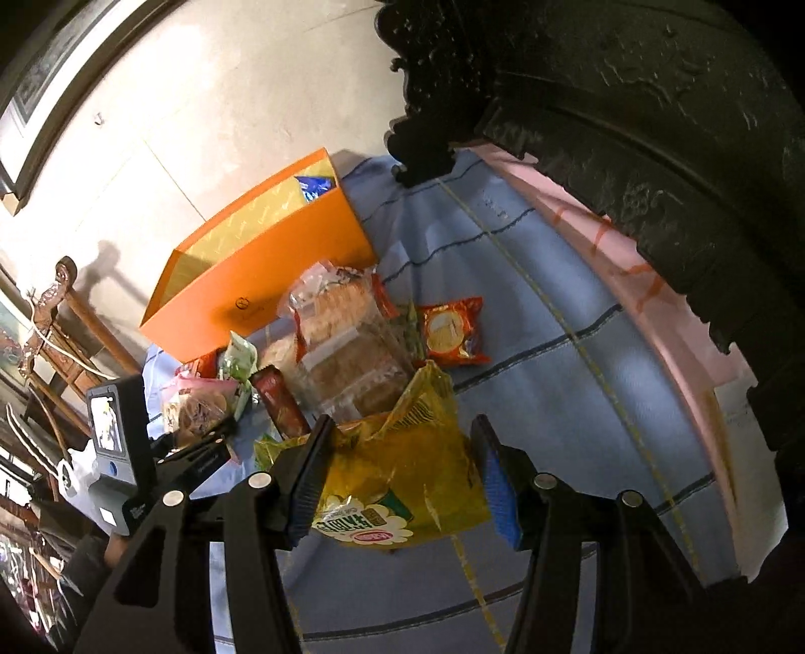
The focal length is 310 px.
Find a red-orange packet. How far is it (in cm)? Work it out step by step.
Location: (451, 334)
Opposite edges: (422, 337), (479, 330)
Apparent span = √((479 - 422)² + (337 - 330)²) = 57 px
Physical span ≈ 4.7 cm
Distance = focal length · physical span / apparent span = 310 · 4.7 / 57 = 25.6 cm
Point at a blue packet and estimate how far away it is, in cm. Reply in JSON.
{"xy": [314, 187], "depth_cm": 41.0}
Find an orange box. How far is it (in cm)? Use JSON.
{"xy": [225, 280], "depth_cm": 30.9}
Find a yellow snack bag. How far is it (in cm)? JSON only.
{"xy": [403, 482], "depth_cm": 10.1}
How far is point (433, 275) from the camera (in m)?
0.328
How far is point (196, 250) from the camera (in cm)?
45.4
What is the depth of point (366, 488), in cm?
10.1
